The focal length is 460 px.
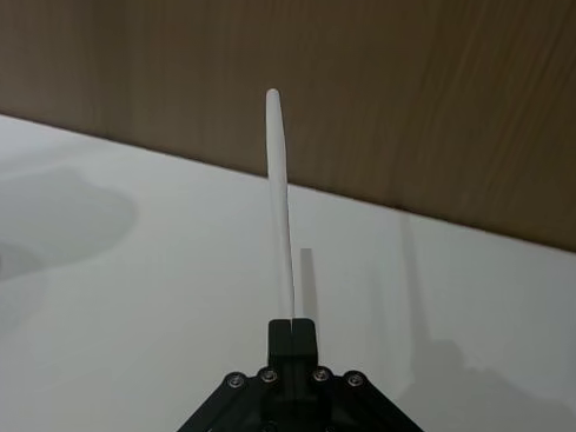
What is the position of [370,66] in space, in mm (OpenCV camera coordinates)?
(65, -119, 377)

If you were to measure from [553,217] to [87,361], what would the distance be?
0.406m

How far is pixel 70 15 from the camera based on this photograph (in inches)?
15.16

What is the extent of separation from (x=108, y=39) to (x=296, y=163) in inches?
7.78

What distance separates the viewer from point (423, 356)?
0.274 meters

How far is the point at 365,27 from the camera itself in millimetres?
359

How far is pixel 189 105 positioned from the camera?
0.421 metres

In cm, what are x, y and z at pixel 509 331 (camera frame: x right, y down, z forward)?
(14.0, 7.4, 29.9)

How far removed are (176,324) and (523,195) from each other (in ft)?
1.080

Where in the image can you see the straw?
[282,207]

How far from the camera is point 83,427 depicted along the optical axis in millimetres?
213

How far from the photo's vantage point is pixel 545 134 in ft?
1.274

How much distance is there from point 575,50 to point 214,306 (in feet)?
1.029

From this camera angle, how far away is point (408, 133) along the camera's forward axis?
1.335 ft

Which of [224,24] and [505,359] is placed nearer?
[505,359]

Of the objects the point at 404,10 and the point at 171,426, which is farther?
the point at 404,10

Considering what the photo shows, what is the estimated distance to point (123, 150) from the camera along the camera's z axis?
15.63 inches

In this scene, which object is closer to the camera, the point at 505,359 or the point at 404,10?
the point at 505,359
